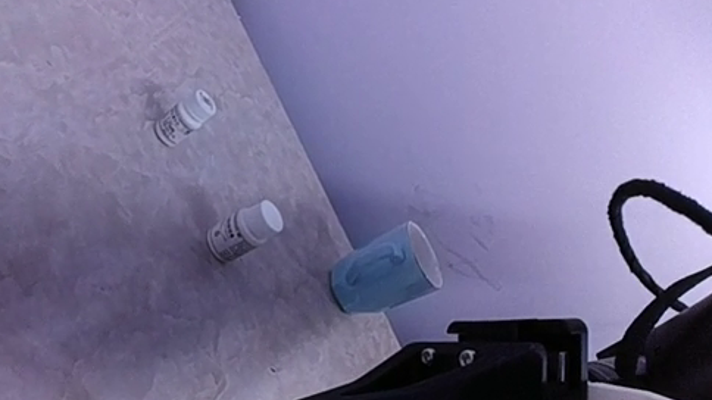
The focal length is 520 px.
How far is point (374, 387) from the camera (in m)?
0.166
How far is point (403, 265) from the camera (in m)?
0.544
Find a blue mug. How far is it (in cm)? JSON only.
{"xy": [390, 272], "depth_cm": 55.2}
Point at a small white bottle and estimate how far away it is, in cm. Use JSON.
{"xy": [256, 224], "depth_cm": 41.3}
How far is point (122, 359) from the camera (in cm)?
29.7
